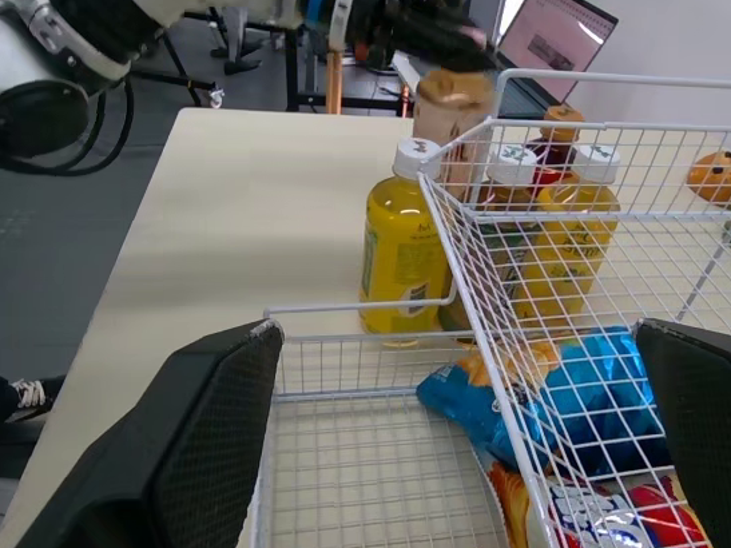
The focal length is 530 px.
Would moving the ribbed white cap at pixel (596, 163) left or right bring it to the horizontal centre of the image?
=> left
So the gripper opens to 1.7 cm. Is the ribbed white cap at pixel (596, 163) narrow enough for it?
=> No
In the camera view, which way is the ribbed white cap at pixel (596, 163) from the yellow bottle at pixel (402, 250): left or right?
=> right
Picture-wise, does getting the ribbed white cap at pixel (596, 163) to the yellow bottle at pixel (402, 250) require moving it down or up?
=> down
